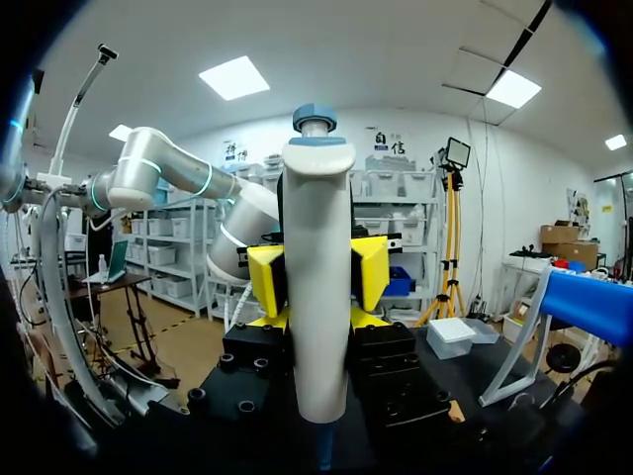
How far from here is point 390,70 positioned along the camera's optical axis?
151.1 centimetres

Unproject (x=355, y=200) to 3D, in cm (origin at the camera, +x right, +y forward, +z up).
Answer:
(29.2, 173.8, 26.3)

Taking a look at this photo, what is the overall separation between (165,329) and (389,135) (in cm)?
336.8

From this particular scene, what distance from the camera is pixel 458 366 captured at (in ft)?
1.130

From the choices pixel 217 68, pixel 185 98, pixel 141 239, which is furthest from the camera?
pixel 141 239

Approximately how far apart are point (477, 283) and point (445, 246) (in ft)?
3.600

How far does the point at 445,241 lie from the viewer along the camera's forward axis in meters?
1.559

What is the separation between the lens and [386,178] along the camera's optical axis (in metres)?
1.717

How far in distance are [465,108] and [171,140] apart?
4554 mm

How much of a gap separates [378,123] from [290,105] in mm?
1113

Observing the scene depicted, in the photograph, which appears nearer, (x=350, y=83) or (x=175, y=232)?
(x=350, y=83)

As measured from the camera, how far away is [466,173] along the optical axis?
2.026 meters

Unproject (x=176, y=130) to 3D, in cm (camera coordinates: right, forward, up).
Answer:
(-230.5, 244.9, 161.6)

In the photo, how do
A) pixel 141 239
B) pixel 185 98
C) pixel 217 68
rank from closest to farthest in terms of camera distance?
pixel 217 68 < pixel 185 98 < pixel 141 239

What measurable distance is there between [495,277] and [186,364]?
343.9 centimetres

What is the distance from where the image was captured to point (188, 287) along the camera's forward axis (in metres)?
2.404

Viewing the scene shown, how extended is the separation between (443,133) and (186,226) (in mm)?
3338

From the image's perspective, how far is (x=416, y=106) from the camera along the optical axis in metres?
2.059

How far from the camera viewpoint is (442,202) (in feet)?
5.136

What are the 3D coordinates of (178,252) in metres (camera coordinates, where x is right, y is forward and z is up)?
(-2.198, 2.670, -0.329)

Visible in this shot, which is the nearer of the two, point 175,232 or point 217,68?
point 217,68

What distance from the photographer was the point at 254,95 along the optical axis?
1.988 m

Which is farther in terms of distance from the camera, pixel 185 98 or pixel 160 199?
pixel 160 199
